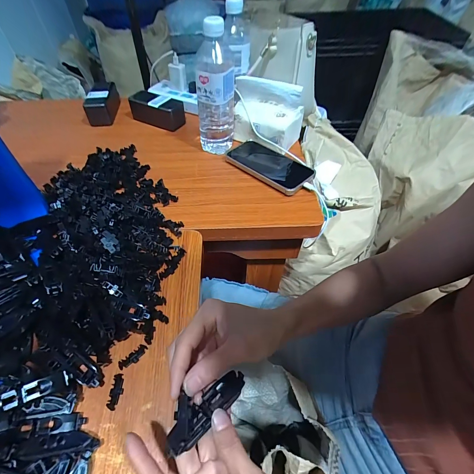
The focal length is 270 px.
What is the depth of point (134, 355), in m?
0.312
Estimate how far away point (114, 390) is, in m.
0.292
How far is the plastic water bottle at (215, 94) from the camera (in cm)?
48.9
